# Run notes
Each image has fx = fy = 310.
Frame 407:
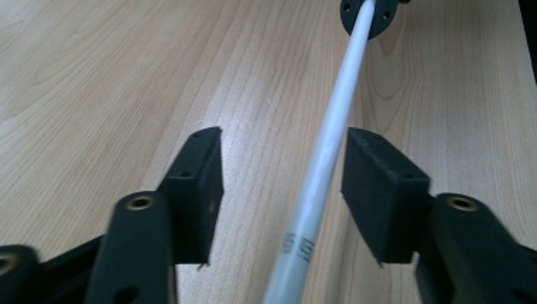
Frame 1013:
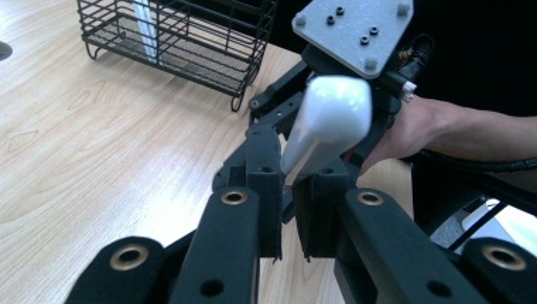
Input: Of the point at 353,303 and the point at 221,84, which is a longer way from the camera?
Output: the point at 221,84
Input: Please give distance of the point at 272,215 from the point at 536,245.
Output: 150.0 cm
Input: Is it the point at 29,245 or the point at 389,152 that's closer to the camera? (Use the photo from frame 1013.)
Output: the point at 29,245
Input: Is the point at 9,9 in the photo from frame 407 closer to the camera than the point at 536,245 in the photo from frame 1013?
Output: yes
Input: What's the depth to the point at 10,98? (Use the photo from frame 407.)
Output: 20.2 cm
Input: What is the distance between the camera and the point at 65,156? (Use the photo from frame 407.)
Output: 18.1 cm
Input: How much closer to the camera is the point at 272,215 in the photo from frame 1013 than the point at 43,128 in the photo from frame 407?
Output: 10.5 cm
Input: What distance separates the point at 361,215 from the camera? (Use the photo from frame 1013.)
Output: 7.0 cm
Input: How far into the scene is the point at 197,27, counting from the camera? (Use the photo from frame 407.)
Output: 23.8 cm
